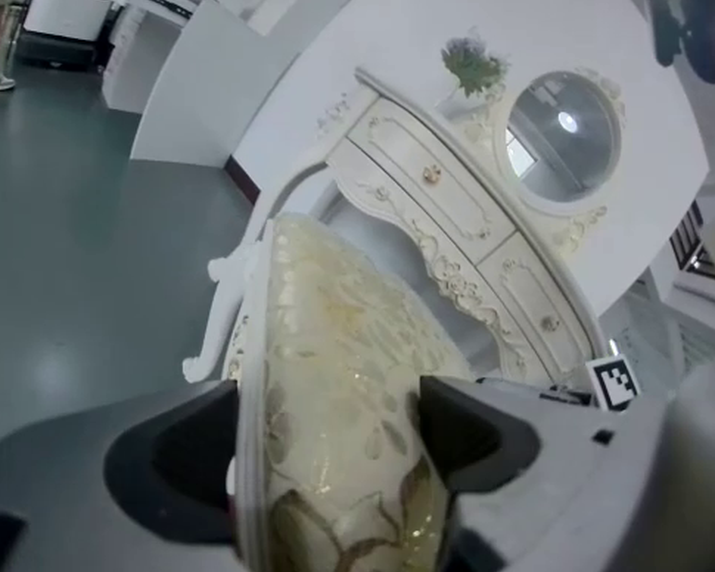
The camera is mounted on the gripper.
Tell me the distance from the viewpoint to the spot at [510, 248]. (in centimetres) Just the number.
41.7

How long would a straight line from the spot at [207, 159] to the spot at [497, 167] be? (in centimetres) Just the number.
142.6

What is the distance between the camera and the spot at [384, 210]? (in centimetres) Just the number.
45.5

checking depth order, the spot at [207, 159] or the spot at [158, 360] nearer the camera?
spot at [158, 360]

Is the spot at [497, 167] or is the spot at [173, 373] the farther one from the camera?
spot at [497, 167]

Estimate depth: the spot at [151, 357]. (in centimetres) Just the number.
40.7

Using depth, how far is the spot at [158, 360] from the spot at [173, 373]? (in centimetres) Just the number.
5.0

